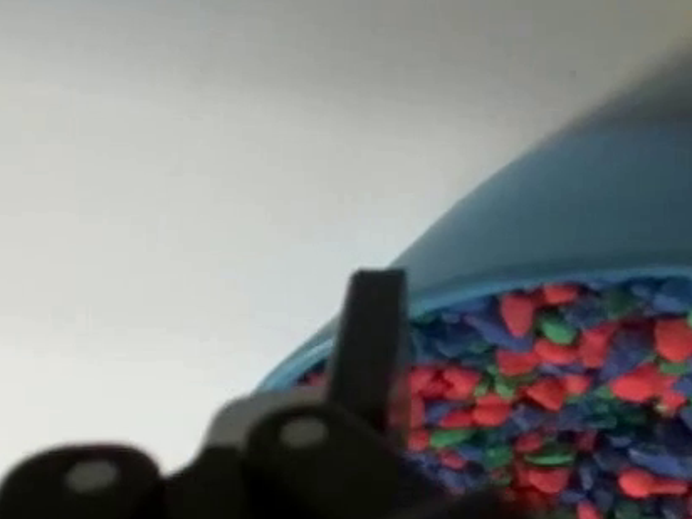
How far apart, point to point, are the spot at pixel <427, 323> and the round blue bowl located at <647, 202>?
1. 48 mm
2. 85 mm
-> 1
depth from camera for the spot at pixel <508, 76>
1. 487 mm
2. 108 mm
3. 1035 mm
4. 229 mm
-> 4
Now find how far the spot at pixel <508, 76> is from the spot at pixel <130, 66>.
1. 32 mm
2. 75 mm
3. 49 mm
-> 2
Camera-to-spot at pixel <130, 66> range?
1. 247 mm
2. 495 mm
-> 1
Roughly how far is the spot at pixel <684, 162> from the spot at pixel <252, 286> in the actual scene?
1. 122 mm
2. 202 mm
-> 1
